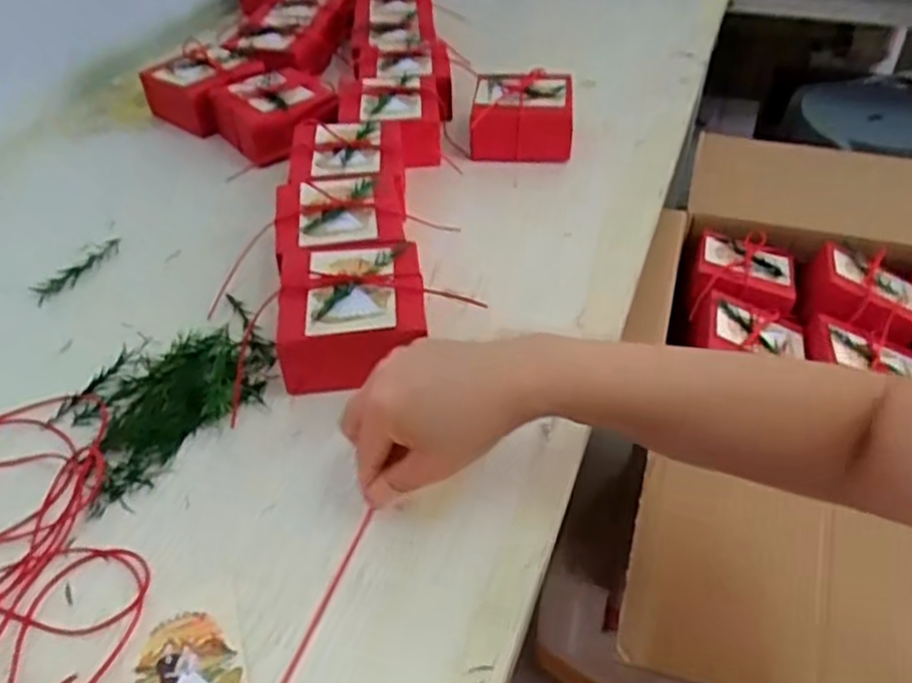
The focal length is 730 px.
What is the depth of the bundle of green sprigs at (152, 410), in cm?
50.1
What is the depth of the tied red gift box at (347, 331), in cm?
52.6
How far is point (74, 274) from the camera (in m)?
0.62
